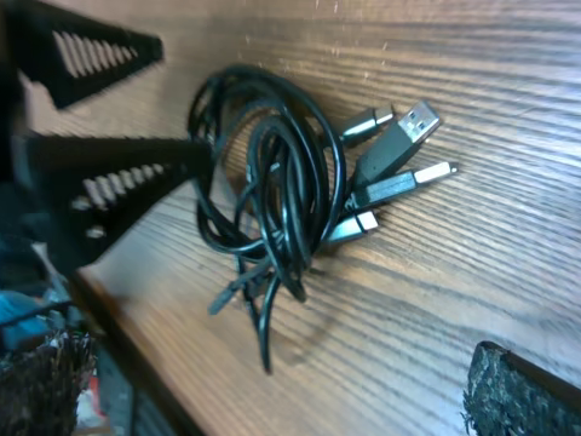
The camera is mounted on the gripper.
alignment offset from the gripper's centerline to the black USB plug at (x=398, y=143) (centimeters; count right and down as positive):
5, -3
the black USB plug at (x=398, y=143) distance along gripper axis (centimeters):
9
